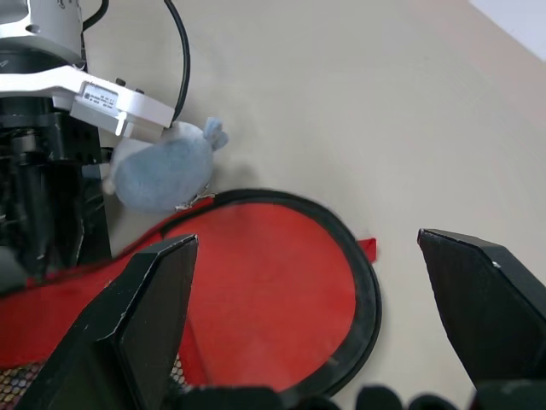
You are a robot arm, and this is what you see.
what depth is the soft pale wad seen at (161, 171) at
254 mm

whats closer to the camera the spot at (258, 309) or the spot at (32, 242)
the spot at (32, 242)

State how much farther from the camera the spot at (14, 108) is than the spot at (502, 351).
118 mm

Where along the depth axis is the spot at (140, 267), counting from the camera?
73 mm

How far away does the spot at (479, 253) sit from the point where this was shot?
74 mm

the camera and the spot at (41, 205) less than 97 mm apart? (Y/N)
N

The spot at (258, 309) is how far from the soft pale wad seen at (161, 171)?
127 mm

